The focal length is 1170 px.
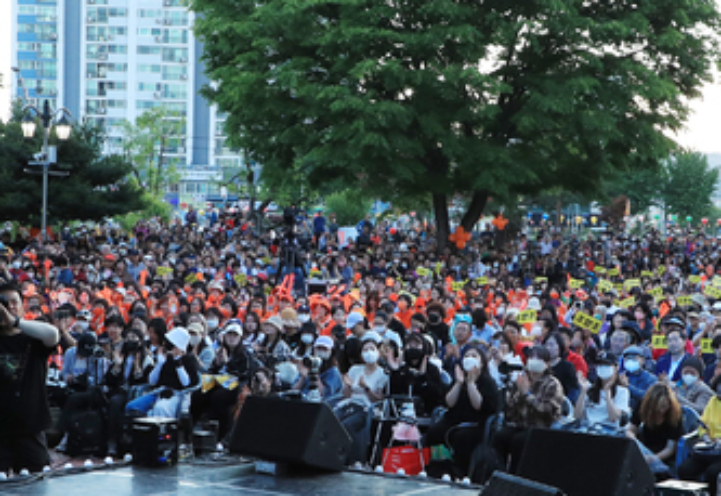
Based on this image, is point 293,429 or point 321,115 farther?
point 321,115

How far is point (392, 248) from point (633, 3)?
9.58 meters

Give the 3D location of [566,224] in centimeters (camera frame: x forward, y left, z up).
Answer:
(6481, -1146, 133)

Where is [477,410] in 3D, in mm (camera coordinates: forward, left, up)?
(10402, -1047, -1452)

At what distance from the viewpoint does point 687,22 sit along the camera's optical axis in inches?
1274

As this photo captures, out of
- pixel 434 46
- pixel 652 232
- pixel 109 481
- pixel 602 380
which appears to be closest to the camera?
pixel 109 481

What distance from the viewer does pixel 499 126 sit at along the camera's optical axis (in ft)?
105

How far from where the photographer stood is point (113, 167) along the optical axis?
38.0 meters

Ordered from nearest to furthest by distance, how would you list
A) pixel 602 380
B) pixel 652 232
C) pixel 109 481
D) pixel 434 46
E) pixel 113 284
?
pixel 109 481 < pixel 602 380 < pixel 113 284 < pixel 434 46 < pixel 652 232

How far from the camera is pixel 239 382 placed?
12.1 meters

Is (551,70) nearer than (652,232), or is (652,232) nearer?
(551,70)

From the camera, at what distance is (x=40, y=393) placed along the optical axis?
8230 millimetres

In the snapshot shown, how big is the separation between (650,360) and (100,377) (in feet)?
20.2

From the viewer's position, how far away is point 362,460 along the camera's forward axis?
1093 cm

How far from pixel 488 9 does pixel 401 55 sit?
251cm

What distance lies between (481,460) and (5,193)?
30060 mm

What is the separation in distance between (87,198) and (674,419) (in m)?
30.4

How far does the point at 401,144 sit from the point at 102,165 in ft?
40.8

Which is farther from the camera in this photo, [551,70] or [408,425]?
[551,70]

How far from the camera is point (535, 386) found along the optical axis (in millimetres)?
10091

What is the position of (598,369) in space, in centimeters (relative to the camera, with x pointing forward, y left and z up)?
(1095, -225, -115)

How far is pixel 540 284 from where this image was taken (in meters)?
26.8

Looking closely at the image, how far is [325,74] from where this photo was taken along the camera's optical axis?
103 ft
